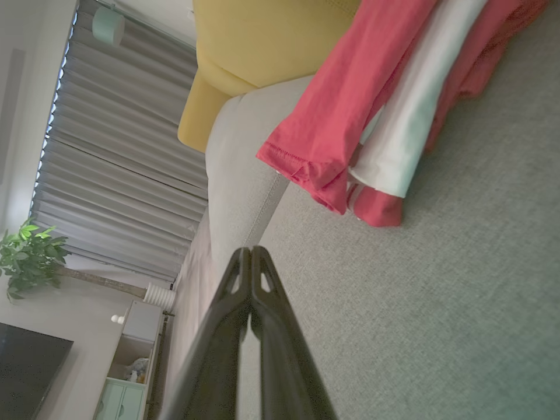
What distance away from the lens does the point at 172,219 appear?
3.675 meters

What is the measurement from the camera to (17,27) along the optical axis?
2.430 metres

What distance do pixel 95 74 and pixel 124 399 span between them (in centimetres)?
321.6

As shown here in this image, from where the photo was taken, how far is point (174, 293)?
3337 mm

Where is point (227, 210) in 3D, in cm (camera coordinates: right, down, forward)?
(-13.7, 0.1, 74.6)

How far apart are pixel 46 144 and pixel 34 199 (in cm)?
71.3

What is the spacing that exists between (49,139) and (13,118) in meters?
0.378

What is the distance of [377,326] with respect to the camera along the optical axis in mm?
169

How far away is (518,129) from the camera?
5.81 inches

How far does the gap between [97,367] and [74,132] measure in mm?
2557

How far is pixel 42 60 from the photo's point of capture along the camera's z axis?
282.7 centimetres

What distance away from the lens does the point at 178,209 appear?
365.5cm

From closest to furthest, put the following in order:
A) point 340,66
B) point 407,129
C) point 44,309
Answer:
1. point 407,129
2. point 340,66
3. point 44,309

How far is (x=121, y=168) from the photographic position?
10.974ft

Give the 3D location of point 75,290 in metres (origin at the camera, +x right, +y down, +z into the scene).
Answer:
(-2.306, 0.906, 2.937)

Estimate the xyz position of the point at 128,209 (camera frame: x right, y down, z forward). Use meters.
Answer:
(-1.944, -0.010, 3.505)

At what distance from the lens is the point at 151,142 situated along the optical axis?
3.345 m

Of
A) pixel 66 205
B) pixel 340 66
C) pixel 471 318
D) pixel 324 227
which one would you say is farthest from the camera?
pixel 66 205

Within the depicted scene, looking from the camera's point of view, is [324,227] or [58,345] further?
[58,345]

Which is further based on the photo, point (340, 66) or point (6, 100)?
point (6, 100)

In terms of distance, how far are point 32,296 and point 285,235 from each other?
3.522 metres

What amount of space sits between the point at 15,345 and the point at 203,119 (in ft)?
8.373

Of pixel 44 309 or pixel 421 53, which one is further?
pixel 44 309
